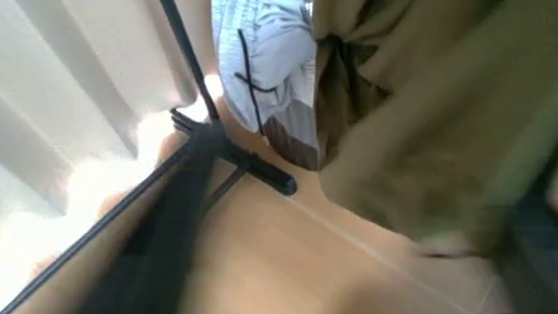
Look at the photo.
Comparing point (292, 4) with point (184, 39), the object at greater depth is point (184, 39).
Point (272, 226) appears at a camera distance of 85.6 cm.
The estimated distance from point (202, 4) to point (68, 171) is 48.2 cm.
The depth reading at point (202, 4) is 96.1 cm.
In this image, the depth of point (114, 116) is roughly 92.3 cm.
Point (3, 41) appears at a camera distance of 70.2 cm.
